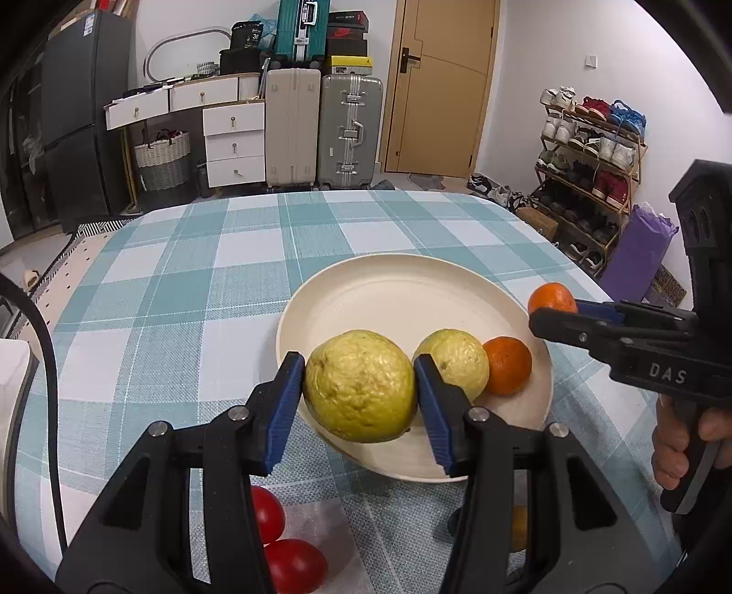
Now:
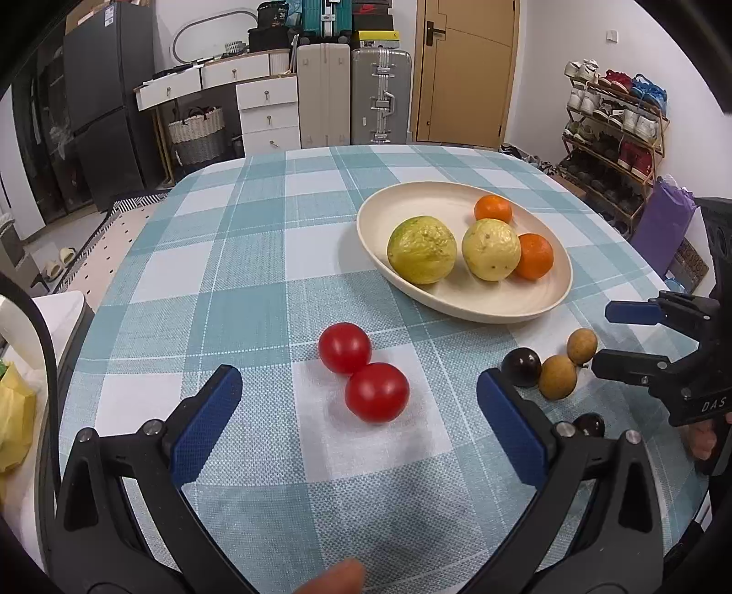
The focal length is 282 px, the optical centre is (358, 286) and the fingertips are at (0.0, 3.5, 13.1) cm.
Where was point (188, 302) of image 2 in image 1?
[103, 412]
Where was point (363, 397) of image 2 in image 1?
[272, 576]
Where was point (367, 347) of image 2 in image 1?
[279, 516]
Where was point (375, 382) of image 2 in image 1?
[285, 563]
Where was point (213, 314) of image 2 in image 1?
[126, 434]
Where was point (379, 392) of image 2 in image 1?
[290, 572]
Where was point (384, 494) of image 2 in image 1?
out of view
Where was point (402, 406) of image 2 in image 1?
[317, 586]
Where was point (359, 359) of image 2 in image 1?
[269, 530]
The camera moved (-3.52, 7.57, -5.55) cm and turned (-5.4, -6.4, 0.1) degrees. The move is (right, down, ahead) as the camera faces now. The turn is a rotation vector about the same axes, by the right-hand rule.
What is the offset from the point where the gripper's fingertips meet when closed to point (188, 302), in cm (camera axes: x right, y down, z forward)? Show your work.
Match in image 1: (103, 412)
Lens distortion: too large to triangulate
Depth ≈ 23.1 cm
Right of the camera ≈ -16.1 cm
Down from the camera ≈ 1.5 cm
Offset = (right, down, depth) - fingertips = (-16.1, 1.5, 23.1) - (0.0, 3.5, 13.1) = (-16.1, -2.0, 10.0) cm
Between the fingers? no
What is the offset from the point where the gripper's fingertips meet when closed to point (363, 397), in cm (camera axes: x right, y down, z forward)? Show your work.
Match in image 1: (272, 576)
Lens distortion: too large to triangulate
Depth ≈ 14.9 cm
Right of the camera ≈ 0.2 cm
Down from the camera ≈ 6.2 cm
Offset = (right, down, depth) - fingertips = (0.2, 6.2, 14.9) - (0.0, 3.5, 13.1) = (0.2, 2.7, 1.8) cm
Between the fingers? no
